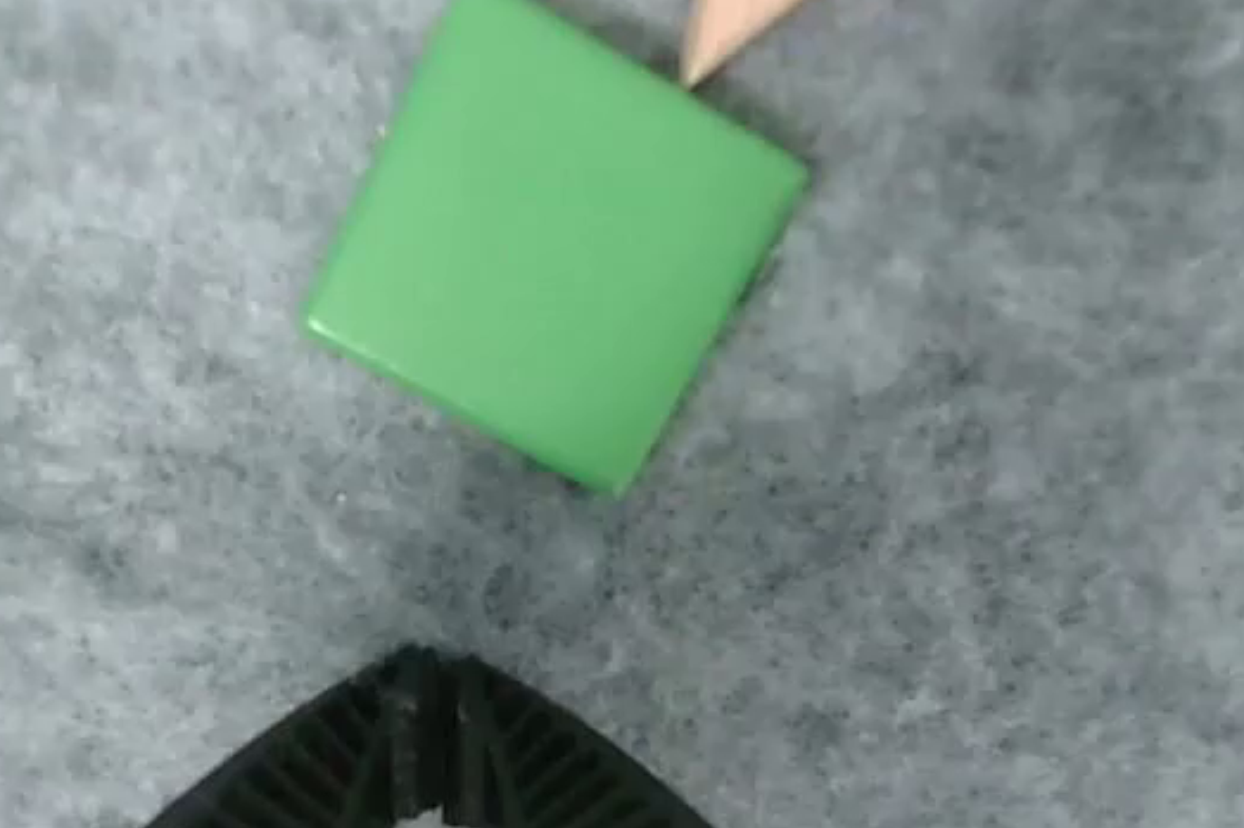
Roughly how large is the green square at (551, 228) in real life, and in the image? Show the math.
Actual size ≈ 3.4 cm
Edge pixels: (449, 409), (643, 67)
Apparent size = √((643 − 449)² + (409 − 67)²) = 393 px
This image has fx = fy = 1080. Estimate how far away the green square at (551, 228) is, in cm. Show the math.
Distance from the camera = focal length × actual size / apparent size = 1080 × 3.4 / 393 = 9.3 cm
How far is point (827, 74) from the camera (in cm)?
10.2
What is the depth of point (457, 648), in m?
0.116
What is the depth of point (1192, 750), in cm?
12.2
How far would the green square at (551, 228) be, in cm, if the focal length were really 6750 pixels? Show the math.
Distance from the camera = focal length × actual size / apparent size = 6750 × 3.4 / 393 = 58.4 cm
